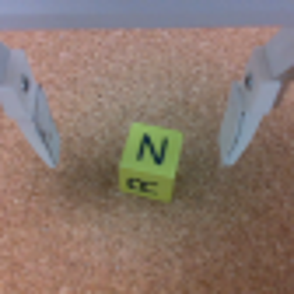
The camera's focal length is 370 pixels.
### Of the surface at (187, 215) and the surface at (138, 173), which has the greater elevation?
surface at (138, 173)

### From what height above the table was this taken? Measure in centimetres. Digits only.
22.6

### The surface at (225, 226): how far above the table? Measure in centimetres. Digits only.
0.0

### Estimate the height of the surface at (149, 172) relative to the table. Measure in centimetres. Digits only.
3.3

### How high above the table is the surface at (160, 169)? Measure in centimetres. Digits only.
3.4

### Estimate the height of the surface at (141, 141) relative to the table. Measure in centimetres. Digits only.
3.4

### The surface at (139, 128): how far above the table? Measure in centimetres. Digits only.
3.4

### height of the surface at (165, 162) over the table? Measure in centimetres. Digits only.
3.4

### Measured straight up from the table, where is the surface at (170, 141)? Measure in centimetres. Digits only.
3.4

